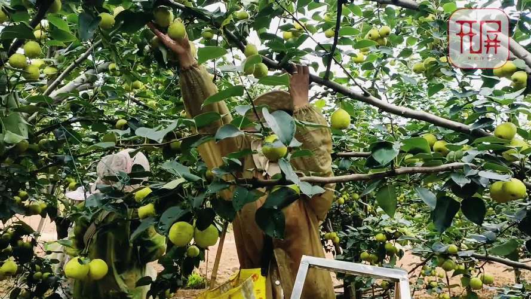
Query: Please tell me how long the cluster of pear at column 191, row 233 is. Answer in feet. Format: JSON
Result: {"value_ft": 0.5}
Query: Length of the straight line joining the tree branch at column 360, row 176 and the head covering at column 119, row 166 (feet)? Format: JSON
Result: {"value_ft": 4.5}
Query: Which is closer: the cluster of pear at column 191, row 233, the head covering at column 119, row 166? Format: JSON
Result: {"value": "cluster of pear"}
